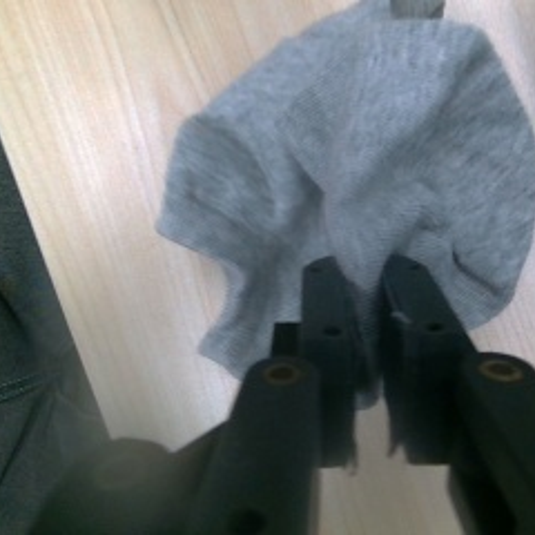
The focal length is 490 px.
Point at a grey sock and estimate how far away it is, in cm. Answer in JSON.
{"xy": [371, 157], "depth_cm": 11.1}
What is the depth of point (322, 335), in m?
0.08
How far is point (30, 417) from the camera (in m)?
0.33
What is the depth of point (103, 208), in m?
0.18
